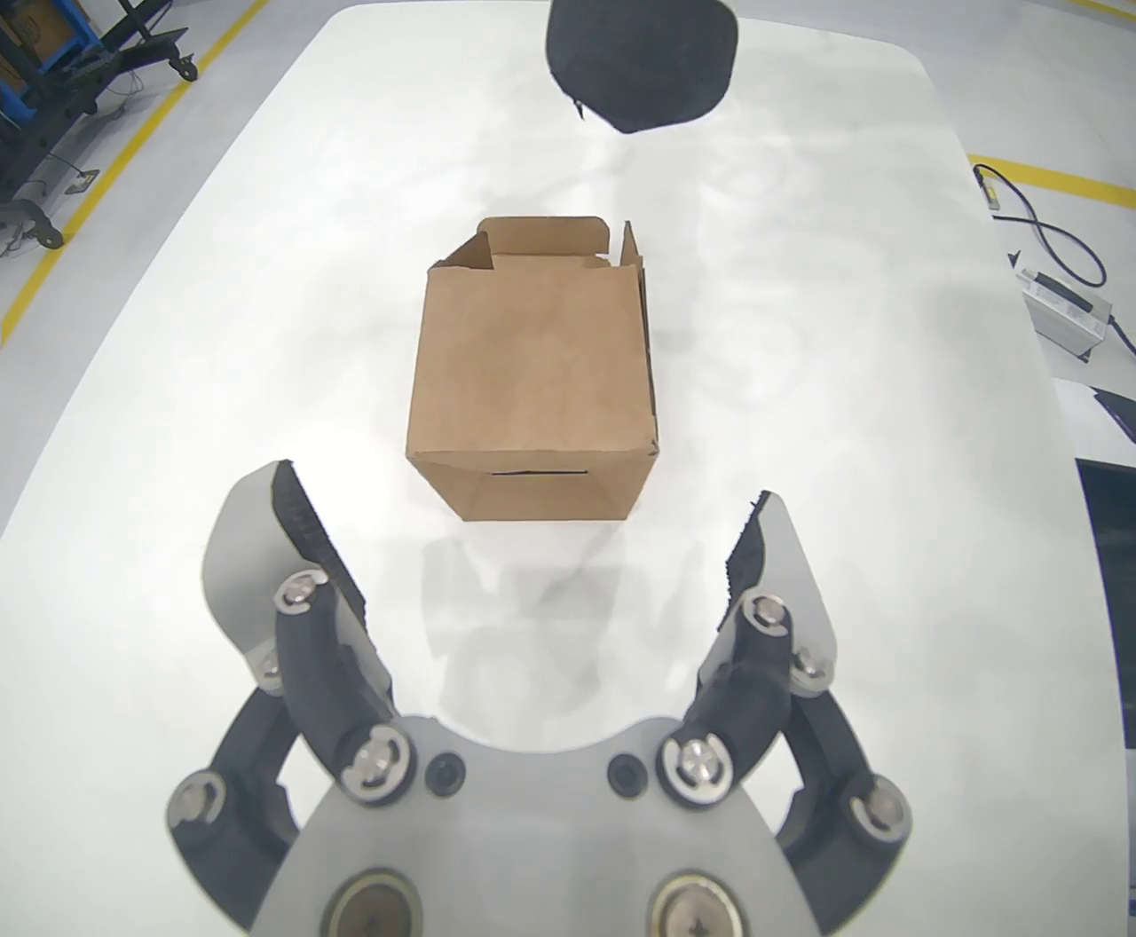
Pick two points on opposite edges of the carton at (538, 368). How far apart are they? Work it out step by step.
True span ≈ 8.0 cm
Edges: (415, 368), (650, 368)
Span in pixels = 650 − 415 = 235 px
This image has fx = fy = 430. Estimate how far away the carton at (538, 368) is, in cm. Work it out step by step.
Depth = focal length × true span / span in pixels = 430 × 8.0 / 235 = 14.6 cm
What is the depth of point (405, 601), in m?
0.194
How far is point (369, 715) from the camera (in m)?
0.063
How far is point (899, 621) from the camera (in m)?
0.184
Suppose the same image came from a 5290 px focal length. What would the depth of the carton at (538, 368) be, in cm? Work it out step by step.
Depth = focal length × true span / span in pixels = 5290 × 8.0 / 235 = 180.1 cm
